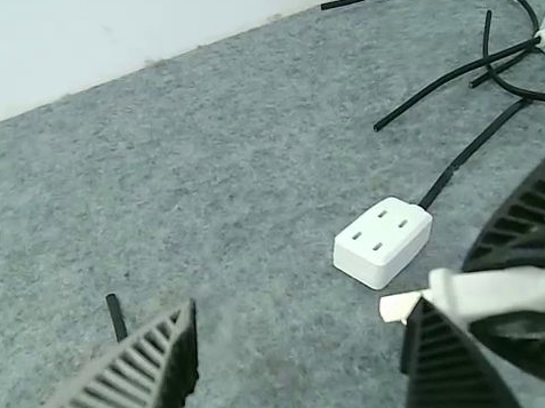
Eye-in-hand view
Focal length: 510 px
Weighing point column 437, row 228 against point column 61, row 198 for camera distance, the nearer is point column 437, row 228.
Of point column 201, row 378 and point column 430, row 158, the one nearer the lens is point column 201, row 378.
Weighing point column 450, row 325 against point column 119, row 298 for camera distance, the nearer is point column 450, row 325.
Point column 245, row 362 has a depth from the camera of 24 cm.
